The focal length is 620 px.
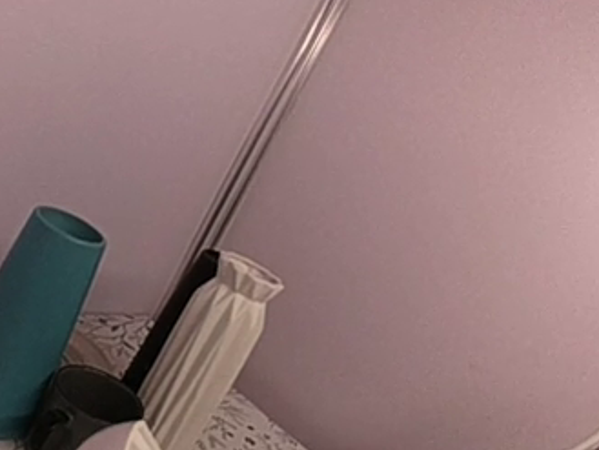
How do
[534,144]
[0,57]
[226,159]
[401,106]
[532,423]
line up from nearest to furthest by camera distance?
[0,57] < [532,423] < [534,144] < [401,106] < [226,159]

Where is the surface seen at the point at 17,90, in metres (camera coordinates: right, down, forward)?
(-0.307, -0.156, 0.629)

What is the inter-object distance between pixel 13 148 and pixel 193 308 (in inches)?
11.40

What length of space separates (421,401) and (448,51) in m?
0.52

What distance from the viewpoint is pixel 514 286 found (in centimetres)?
83.3

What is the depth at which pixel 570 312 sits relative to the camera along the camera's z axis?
793mm

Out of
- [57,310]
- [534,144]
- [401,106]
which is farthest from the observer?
[401,106]

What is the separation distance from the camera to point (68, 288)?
49.3 cm

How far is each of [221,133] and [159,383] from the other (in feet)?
1.56

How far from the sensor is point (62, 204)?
76.4cm

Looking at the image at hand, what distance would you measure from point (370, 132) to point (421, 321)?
0.30 meters

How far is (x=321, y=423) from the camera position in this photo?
0.92 metres

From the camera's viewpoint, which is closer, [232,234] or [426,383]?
[426,383]

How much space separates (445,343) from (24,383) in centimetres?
58.2

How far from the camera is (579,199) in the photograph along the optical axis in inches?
31.89

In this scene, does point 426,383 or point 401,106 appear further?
point 401,106

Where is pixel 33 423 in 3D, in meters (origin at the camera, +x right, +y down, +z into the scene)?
(-0.239, 0.179, 0.506)

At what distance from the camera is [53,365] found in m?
0.51

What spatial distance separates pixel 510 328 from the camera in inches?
32.49

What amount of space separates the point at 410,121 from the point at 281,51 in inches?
9.28

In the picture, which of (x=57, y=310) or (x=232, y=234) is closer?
(x=57, y=310)

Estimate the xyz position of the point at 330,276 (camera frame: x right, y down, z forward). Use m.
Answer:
(0.048, 0.078, 0.957)

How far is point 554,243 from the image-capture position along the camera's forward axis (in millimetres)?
818
